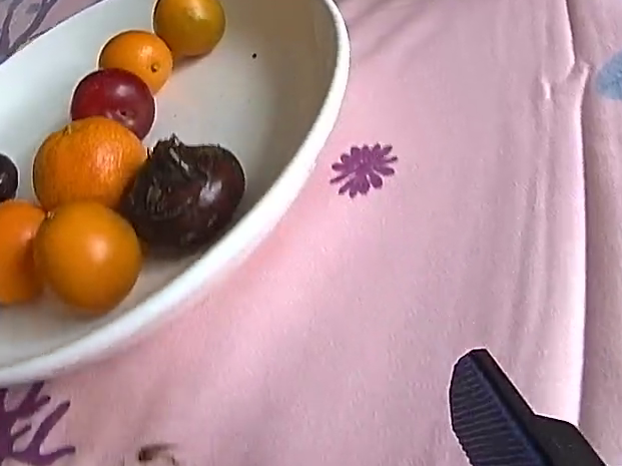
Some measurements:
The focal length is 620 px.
- If the image were rotated a full 360 degrees, which side would the orange at pixel (x=85, y=250) be on, left or right?
- Left.
- Hooking the orange at pixel (x=85, y=250) and towing it rightward across the picture would take it which way, toward the centre or away from the centre?
- Toward the centre.
